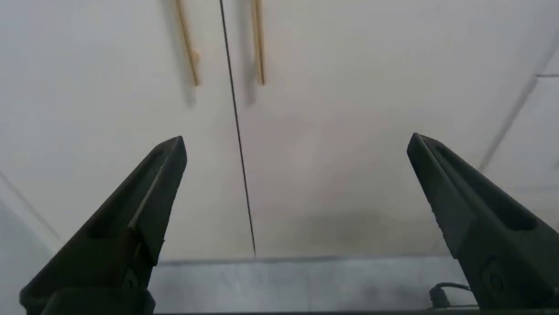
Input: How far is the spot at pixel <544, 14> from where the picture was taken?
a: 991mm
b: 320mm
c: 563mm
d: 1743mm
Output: b: 320mm
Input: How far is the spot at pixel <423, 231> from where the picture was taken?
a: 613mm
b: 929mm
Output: a: 613mm
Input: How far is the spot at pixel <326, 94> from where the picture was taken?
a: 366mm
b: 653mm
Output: a: 366mm
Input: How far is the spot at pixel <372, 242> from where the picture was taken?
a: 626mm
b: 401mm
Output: a: 626mm
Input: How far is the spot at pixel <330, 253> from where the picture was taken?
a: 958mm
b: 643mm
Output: b: 643mm
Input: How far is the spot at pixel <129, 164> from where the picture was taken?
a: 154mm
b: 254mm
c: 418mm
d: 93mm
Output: c: 418mm
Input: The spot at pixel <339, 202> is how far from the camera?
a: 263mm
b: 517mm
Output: b: 517mm
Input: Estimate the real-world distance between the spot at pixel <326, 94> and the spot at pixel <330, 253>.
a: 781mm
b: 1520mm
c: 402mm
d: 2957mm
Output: c: 402mm
